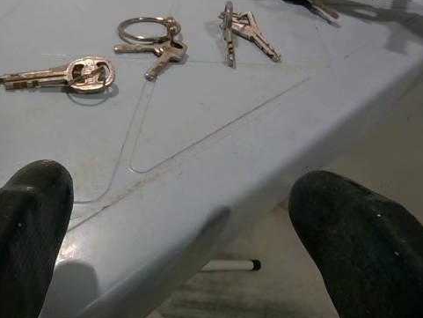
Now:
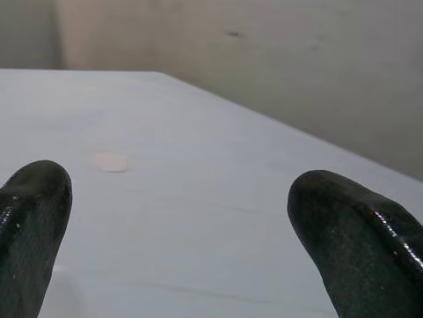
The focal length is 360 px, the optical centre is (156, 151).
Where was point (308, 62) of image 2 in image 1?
out of view
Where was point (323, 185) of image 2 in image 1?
on the gripper
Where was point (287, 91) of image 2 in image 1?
out of view
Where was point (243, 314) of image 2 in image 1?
[154, 0]
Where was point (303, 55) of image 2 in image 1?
out of view
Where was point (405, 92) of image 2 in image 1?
out of view
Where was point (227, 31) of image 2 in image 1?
out of view
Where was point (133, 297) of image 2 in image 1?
out of view
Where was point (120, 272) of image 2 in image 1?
out of view
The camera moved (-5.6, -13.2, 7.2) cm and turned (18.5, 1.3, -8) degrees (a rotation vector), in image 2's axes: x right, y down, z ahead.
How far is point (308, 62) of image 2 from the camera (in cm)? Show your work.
Same point in image 1: out of view, so can't triangulate
Estimated depth ≈ 84.1 cm
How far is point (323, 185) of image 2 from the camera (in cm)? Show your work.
Same point in image 1: it moves with the camera, so can't triangulate
Estimated depth ≈ 8.8 cm
